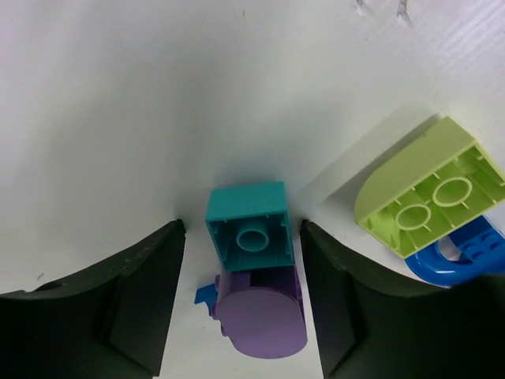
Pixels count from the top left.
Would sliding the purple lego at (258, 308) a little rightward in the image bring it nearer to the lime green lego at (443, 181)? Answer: yes
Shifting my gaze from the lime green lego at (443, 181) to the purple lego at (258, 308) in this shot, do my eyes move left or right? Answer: left
